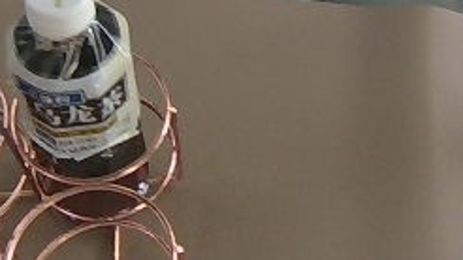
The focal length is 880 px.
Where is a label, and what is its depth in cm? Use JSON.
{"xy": [81, 117], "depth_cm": 43.6}
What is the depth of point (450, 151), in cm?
62.7
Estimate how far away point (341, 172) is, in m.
0.61
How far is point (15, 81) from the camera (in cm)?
42.3
